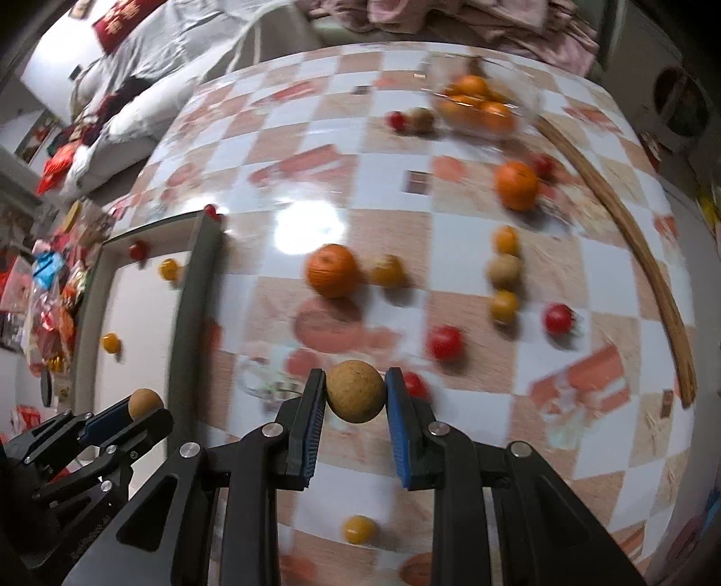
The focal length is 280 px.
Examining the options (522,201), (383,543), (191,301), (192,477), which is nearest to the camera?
(192,477)

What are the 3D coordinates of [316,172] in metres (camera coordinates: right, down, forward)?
(-0.034, -0.123, 0.231)

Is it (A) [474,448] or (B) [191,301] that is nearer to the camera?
(A) [474,448]

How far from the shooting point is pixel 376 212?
0.207 meters

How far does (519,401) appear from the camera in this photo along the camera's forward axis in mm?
150

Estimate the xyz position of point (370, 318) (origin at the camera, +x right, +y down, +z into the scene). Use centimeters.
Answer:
(1.1, 0.7, 18.5)

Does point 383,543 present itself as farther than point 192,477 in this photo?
Yes

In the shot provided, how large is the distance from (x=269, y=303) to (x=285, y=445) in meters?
0.144

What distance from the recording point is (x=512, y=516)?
44 millimetres

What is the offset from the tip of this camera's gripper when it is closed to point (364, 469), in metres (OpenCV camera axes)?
(0.006, 0.069, 0.030)

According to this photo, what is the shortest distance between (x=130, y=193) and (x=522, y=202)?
0.527 meters

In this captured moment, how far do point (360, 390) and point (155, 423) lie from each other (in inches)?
4.91

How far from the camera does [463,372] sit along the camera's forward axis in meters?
0.164

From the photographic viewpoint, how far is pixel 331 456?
0.542ft

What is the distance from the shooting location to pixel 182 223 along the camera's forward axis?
0.219m

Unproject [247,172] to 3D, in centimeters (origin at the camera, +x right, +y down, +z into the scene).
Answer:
(-11.2, -14.2, 25.2)

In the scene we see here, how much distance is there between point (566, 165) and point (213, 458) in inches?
13.14

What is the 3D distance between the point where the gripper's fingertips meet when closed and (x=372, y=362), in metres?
0.050

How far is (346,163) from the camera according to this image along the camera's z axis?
228 millimetres

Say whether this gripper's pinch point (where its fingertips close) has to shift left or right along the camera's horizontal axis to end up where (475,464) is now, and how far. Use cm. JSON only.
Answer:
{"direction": "right", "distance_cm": 3.0}

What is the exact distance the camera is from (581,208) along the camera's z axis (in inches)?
6.79

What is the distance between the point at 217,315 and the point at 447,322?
178mm

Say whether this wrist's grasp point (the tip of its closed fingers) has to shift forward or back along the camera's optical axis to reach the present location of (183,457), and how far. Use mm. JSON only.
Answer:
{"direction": "back", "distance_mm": 72}

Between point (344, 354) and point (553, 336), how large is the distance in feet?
0.484

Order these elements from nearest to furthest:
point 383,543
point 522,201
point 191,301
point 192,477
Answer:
point 192,477, point 383,543, point 522,201, point 191,301

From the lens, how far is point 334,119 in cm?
25.1

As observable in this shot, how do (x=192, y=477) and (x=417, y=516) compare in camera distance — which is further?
(x=417, y=516)
